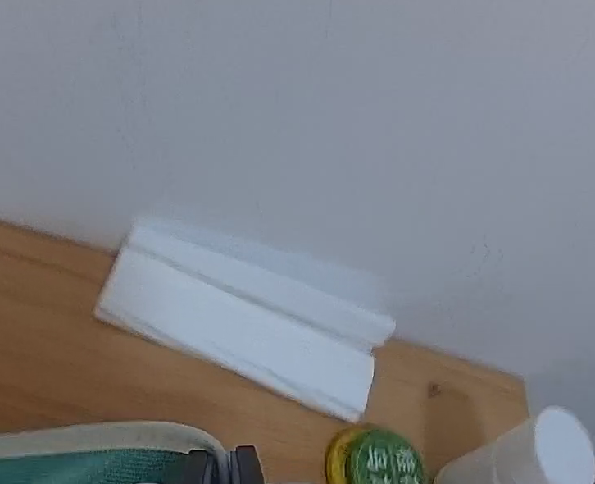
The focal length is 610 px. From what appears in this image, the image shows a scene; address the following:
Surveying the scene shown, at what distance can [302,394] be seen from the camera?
0.242 meters

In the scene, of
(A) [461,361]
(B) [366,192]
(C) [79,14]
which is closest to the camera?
(C) [79,14]

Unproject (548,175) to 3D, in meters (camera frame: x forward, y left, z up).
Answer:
(0.193, -0.085, 0.024)

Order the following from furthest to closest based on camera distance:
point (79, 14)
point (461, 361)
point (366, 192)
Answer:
point (461, 361)
point (366, 192)
point (79, 14)

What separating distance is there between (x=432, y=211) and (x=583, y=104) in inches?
2.64

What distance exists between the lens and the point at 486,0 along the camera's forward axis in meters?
0.146

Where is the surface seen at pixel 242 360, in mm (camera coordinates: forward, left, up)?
(238, 22, -47)

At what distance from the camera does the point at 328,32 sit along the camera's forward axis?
6.19 inches

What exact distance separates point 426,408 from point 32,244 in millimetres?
189

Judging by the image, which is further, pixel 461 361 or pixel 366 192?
pixel 461 361

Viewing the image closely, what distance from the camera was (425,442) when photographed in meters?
0.260

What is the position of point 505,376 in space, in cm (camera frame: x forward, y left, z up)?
(30.7, -11.2, -6.9)

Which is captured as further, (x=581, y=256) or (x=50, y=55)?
(x=581, y=256)

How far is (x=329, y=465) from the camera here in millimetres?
231

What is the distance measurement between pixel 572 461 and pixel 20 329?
0.217 metres

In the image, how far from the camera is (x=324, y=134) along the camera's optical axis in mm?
188

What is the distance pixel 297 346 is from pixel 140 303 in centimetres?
6.7

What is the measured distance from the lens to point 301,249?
23.2 cm

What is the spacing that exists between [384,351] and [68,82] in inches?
7.14

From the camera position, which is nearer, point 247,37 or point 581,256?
point 247,37

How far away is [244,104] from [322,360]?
0.392 feet

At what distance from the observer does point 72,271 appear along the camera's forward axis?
9.21 inches

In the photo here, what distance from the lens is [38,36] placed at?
15.6 cm
